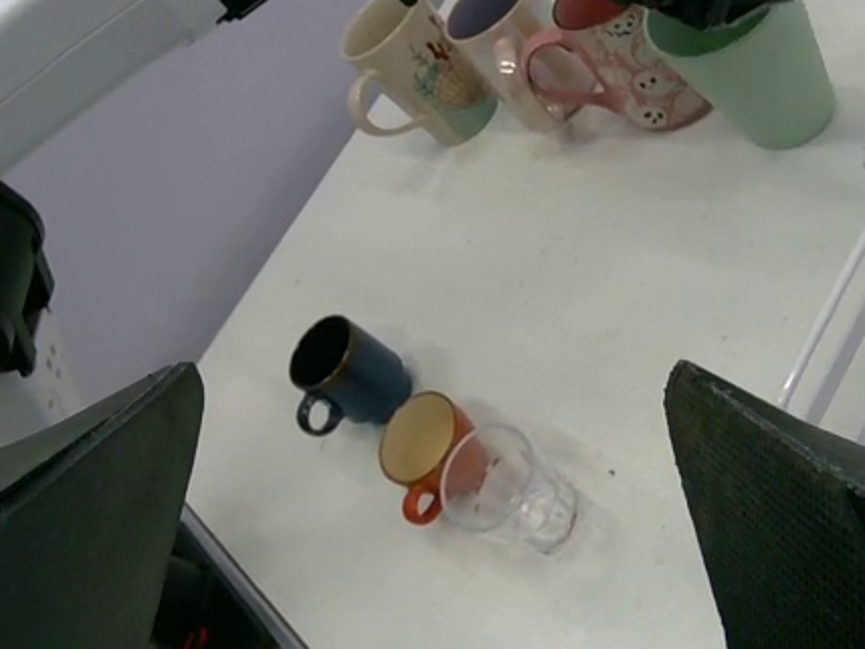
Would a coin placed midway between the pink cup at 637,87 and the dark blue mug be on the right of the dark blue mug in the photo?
Yes

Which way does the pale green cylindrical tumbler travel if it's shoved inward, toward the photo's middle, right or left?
Left

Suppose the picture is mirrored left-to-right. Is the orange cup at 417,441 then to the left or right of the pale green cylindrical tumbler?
Right

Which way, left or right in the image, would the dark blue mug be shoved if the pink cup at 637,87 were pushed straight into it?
Left

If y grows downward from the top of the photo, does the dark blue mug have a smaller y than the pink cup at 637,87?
No

